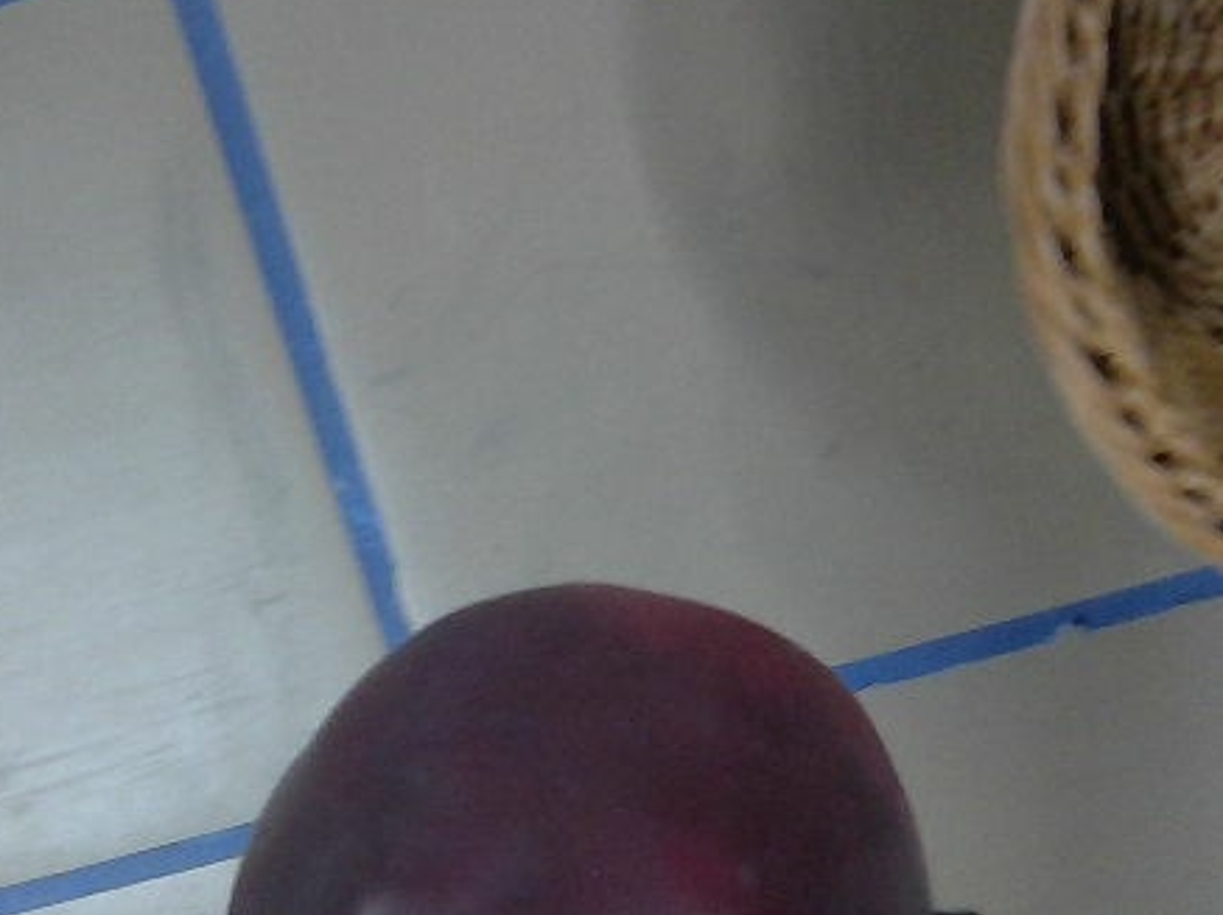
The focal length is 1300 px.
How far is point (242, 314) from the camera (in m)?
0.33
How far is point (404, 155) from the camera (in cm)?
31.7
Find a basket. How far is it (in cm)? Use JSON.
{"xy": [1185, 135], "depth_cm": 30.6}
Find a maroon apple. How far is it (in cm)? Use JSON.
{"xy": [580, 896], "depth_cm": 11.9}
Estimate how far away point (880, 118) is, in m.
0.31
